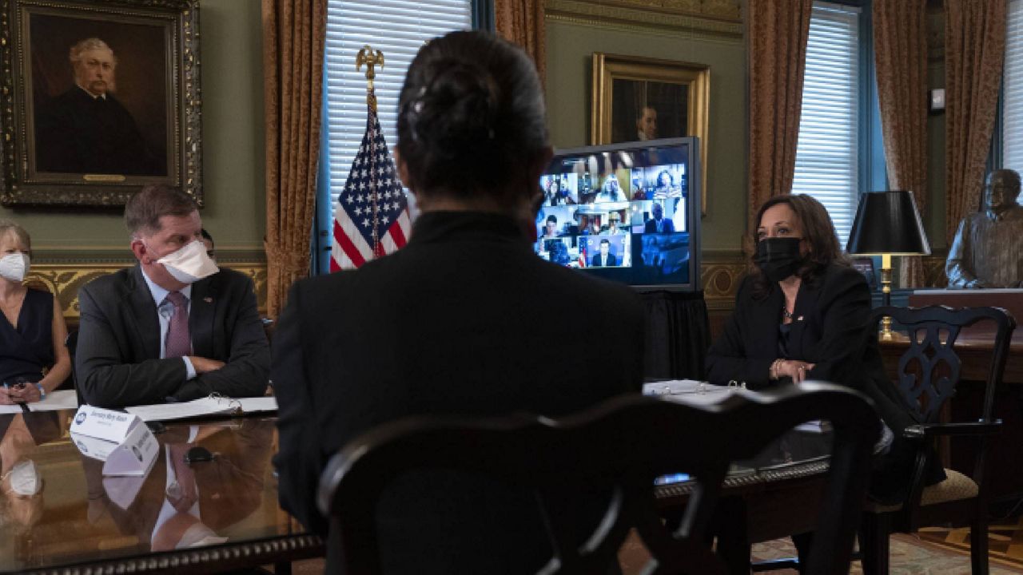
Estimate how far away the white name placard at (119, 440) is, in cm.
205.1
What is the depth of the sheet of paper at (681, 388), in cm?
285.5
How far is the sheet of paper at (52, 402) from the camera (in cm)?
425.0
